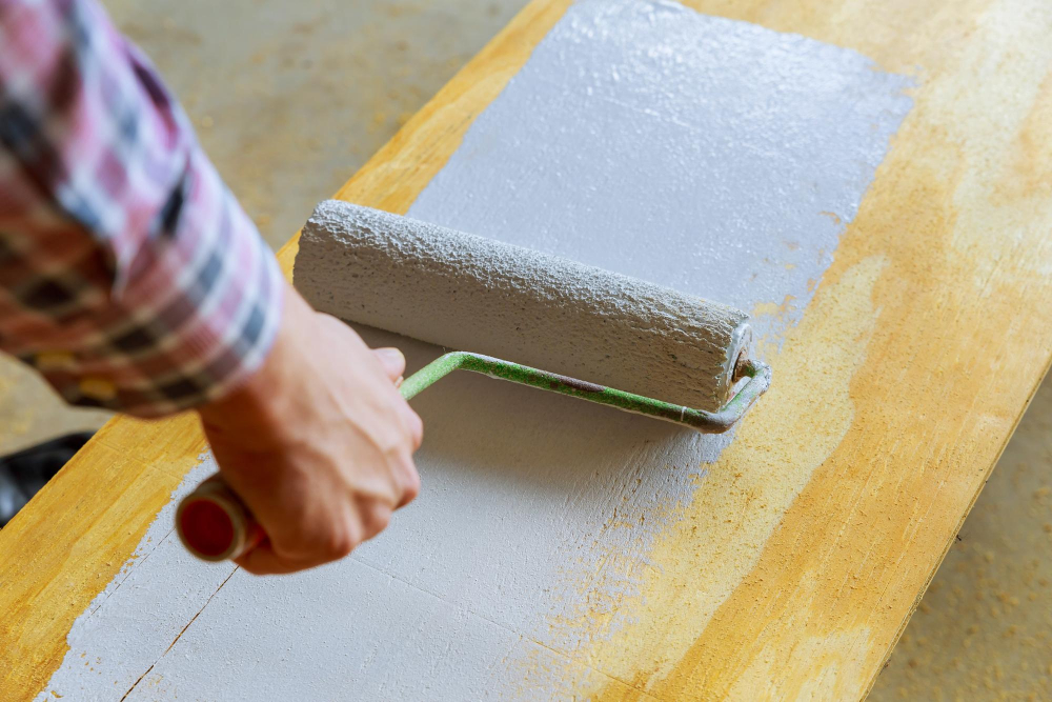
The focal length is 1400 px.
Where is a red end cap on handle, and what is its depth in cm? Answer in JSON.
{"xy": [217, 522], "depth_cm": 51.7}
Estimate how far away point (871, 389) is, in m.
0.729
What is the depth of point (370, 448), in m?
0.519
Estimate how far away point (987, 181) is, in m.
0.833
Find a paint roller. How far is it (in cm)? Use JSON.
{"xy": [512, 326], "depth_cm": 71.1}
